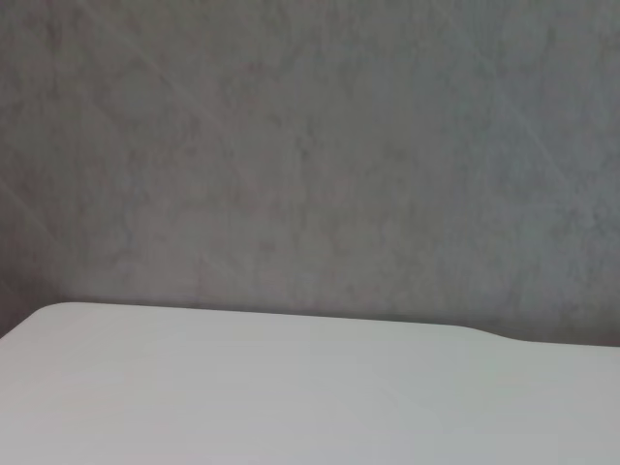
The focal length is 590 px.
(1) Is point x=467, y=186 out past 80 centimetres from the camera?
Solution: No.
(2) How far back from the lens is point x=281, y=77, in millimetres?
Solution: 492 millimetres from the camera.
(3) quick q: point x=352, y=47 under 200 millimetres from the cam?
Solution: No.
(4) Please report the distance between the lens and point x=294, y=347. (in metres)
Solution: I'd estimate 0.483 metres.
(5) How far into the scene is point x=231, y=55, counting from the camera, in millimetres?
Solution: Looks like 488 millimetres.
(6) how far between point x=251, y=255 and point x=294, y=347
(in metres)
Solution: Straight line: 0.101 metres.
